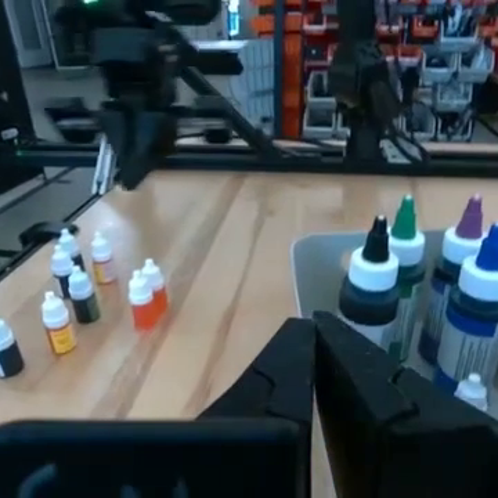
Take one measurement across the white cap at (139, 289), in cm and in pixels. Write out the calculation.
Physical size: about 2.7 cm
Edge pixels: (138, 270), (141, 304)
Size in pixels = sqrt((141 - 138)^2 + (304 - 270)^2) = 34 px
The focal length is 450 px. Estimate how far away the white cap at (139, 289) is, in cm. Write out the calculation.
Distance from the camera = focal length * physical size / size in pixels = 450 * 2.7 / 34 = 35.7 cm
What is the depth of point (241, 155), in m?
0.684
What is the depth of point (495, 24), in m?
1.942
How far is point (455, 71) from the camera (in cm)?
194.7
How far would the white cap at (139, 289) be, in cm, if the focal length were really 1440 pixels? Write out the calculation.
Distance from the camera = focal length * physical size / size in pixels = 1440 * 2.7 / 34 = 114.4 cm
